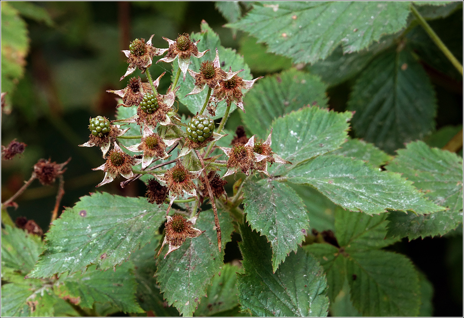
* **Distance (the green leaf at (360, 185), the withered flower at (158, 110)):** 3.9 inches
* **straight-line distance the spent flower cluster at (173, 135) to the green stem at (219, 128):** 0.8 inches
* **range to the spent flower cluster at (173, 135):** 8.1 inches
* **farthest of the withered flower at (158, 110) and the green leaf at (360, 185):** the green leaf
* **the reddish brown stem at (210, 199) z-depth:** 7.9 inches
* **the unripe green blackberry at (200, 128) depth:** 7.4 inches
